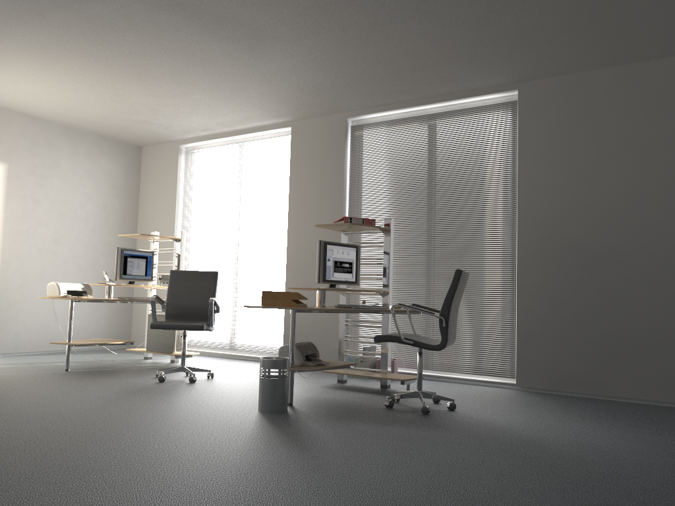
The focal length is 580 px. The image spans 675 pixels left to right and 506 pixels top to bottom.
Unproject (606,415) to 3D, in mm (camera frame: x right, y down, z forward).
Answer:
(2008, 1211, 4358)

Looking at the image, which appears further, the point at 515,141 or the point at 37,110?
the point at 37,110

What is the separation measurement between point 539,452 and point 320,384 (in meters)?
2.62

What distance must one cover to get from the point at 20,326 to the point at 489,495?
657 centimetres

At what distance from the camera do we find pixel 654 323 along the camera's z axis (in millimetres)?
4983

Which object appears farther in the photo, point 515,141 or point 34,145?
point 34,145

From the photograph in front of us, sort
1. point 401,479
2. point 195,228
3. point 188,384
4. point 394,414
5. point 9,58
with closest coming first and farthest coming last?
point 401,479
point 394,414
point 188,384
point 9,58
point 195,228

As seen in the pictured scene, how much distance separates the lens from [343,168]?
6821 mm

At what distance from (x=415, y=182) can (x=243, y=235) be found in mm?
2601

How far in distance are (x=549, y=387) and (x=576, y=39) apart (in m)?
3.05

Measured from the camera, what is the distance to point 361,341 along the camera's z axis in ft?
18.2

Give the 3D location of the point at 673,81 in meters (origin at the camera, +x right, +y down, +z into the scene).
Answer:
(2.91, -1.49, 5.06)

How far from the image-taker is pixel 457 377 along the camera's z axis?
19.3ft

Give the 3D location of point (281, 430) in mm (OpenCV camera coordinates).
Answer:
(-337, 1075, 3536)

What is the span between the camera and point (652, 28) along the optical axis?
15.0 ft

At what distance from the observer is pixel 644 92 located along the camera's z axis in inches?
204

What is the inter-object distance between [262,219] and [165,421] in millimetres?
4241

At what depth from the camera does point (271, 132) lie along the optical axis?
7.58 m

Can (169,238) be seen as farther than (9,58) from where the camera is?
Yes

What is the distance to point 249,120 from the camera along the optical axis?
731 cm

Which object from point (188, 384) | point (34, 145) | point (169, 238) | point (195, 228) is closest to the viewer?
point (188, 384)

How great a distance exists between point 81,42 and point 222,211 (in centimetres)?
324

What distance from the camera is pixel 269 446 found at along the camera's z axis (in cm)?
315
